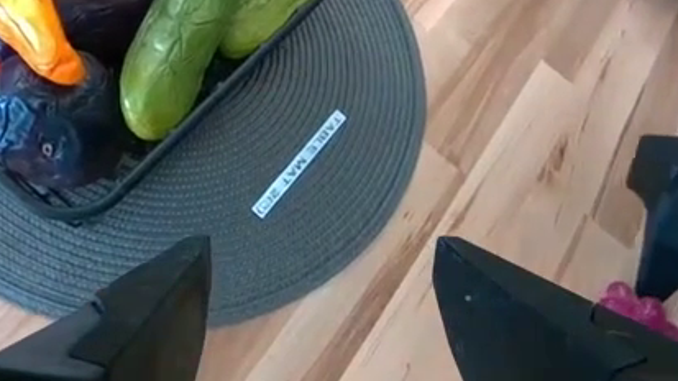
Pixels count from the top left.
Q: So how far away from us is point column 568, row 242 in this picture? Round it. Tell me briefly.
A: It's roughly 16 inches from the lens.
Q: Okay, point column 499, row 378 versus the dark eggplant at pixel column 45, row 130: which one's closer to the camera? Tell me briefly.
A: Point column 499, row 378 is closer.
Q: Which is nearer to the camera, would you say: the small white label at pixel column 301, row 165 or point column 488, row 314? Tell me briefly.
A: That's point column 488, row 314.
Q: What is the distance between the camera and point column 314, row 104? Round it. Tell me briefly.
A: Looks like 14 inches.
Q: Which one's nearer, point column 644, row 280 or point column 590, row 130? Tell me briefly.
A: Point column 644, row 280 is closer to the camera.
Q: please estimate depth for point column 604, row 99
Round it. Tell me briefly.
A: That's 18 inches.
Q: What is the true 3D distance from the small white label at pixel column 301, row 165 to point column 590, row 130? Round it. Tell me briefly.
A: roughly 10 inches
